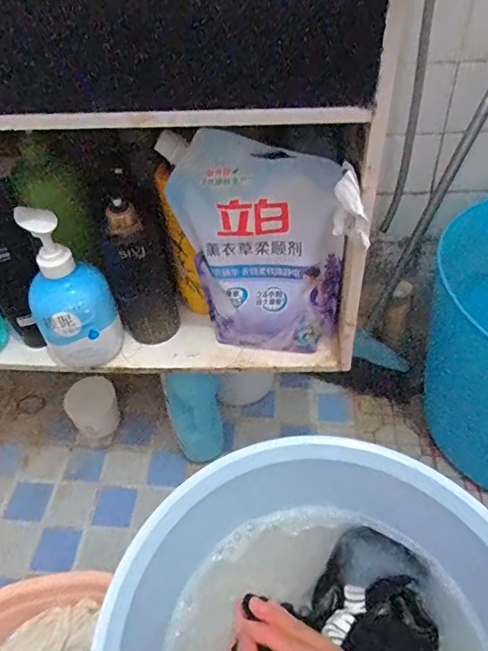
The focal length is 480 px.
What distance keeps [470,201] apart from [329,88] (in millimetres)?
632

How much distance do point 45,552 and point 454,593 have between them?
23.48 inches

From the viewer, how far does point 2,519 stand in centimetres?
80.1

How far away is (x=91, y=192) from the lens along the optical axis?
0.547 metres

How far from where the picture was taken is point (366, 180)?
1.284ft

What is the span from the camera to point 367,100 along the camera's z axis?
1.140 feet

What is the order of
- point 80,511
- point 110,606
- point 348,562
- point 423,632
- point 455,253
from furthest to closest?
point 455,253, point 80,511, point 348,562, point 423,632, point 110,606

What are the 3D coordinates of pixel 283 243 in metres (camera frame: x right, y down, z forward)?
(0.041, -0.084, 0.498)

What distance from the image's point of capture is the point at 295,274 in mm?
510

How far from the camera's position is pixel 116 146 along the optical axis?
531mm

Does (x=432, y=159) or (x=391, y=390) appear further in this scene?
(x=391, y=390)

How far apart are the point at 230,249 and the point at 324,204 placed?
10.7cm

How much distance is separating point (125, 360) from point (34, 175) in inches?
9.16

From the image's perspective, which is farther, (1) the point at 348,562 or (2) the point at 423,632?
(1) the point at 348,562

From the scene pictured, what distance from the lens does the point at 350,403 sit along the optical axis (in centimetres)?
94.5

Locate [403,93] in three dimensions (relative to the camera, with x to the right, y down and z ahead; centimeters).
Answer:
(24.9, -36.2, 75.4)

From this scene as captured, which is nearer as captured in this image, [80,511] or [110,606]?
[110,606]

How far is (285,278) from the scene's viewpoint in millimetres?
516

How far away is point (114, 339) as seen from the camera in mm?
584

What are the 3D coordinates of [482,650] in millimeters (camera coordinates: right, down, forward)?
(227, 309, 460)

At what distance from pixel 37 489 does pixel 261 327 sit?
1.797 ft

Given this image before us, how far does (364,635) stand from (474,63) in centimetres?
77.7

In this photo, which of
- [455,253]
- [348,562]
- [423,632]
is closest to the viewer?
[423,632]
